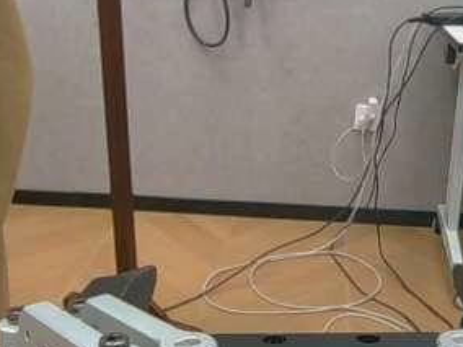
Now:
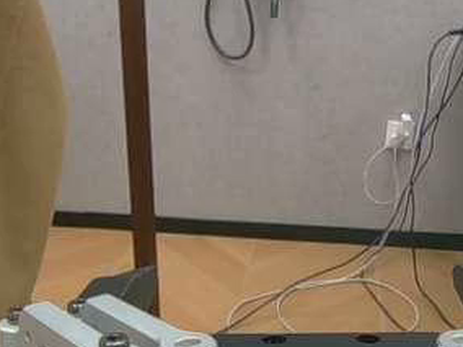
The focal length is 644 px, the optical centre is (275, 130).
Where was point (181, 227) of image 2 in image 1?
[158, 205]
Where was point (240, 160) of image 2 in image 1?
[217, 142]
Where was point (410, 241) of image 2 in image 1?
[375, 218]
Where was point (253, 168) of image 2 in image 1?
[230, 149]
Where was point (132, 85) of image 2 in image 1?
[107, 66]
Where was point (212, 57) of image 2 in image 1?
[191, 45]
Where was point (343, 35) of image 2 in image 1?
[312, 23]
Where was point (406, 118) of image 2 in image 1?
[373, 101]
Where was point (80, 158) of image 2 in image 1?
[68, 140]
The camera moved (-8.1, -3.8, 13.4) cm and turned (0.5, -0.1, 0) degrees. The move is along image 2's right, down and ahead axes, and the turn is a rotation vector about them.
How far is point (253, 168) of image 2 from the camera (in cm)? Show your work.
In image 1: (230, 149)
Lens distortion: small
Without the rotation = (230, 149) rotated by (-0.5, 0.1, 0) degrees = (231, 155)
Parallax in x = 231 - 253 = -22 px
Pixels from centre = 231 - 275 = -44 px
Depth = (focal length * move right - pixels from centre * move ahead) / parallax = (644 * (-8.1) - (-44) * 13.4) / (-22) = (-5216.4 - (-589.6)) / (-22) = -4626.8 / (-22) = 210.3 cm
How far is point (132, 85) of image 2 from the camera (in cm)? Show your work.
In image 1: (107, 66)
Lens distortion: small
Without the rotation = (107, 66) rotated by (-0.5, 0.1, 0) degrees = (108, 72)
Parallax in x = 108 - 132 = -24 px
Pixels from centre = 108 - 275 = -167 px
Depth = (focal length * move right - pixels from centre * move ahead) / parallax = (644 * (-8.1) - (-167) * 13.4) / (-24) = (-5216.4 - (-2237.8)) / (-24) = -2978.6 / (-24) = 124.1 cm
